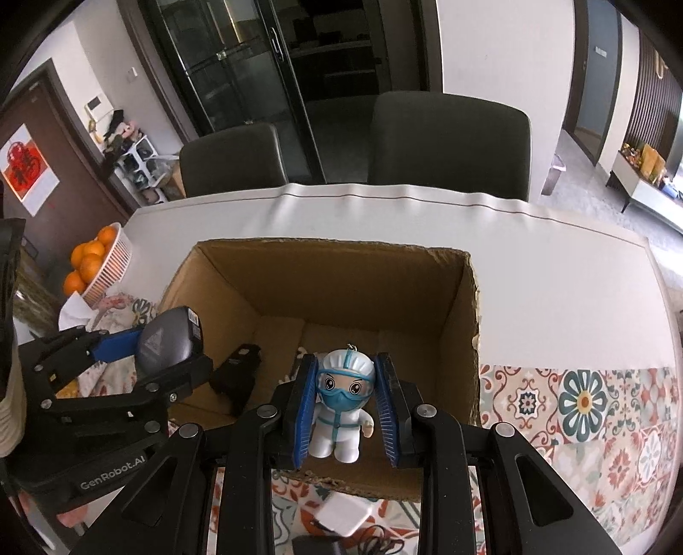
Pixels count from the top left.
Please tell me the depth of the white figurine located at (342,406) as seen from the camera.
Options: 8.1 inches | 0.9 inches | 1.9 inches | 4.0 inches
4.0 inches
Which sits closer to the camera, the spot at pixel (462,426) or the spot at pixel (400,205), in this frame?
Options: the spot at pixel (462,426) | the spot at pixel (400,205)
the spot at pixel (462,426)
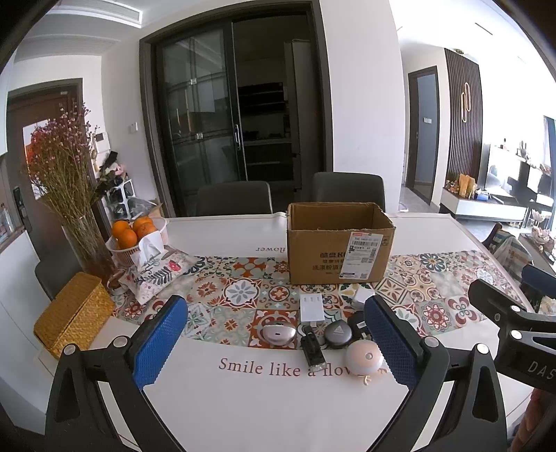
Please tell me the depth of the spot at pixel (169,177) as seen from the camera.
Options: 71.3 inches | 40.0 inches | 127.0 inches
71.3 inches
Which sits closer to the camera, the tissue pouch located at (156,271) or the open cardboard box located at (339,243), in this frame?
Options: the open cardboard box | the tissue pouch
the open cardboard box
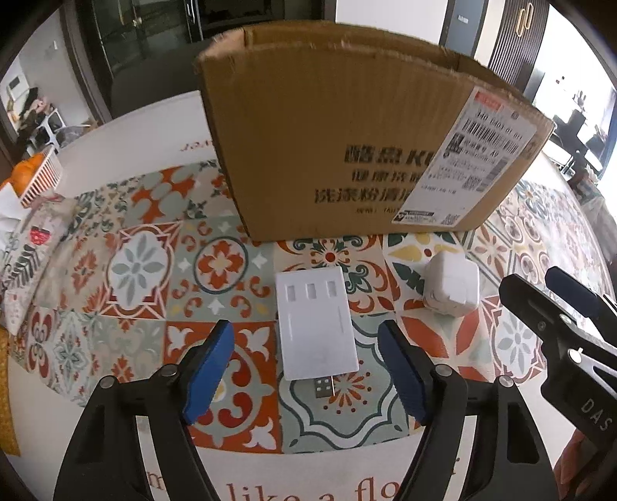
Please tell me the depth of the patterned cloth located at (139,269) as seen from the camera.
Options: 1.7 inches | 7.4 inches | 0.8 inches | 3.5 inches
7.4 inches
Which sits closer to the camera, the spot at pixel (291,387) or the spot at pixel (259,282), in this frame?
Options: the spot at pixel (259,282) | the spot at pixel (291,387)
the spot at pixel (291,387)
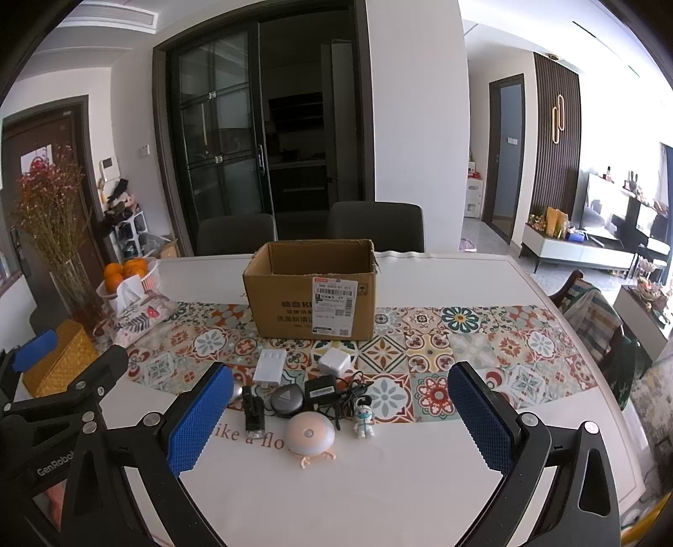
Please tell me the depth of the white power strip located at (269,366) as seen from the camera.
Options: 17.2 inches | 8.0 inches
17.2 inches
Which sits closer to the camera, the pale round lamp located at (310,436) or the white charger cube located at (335,361), in this frame?
Options: the white charger cube | the pale round lamp
the pale round lamp
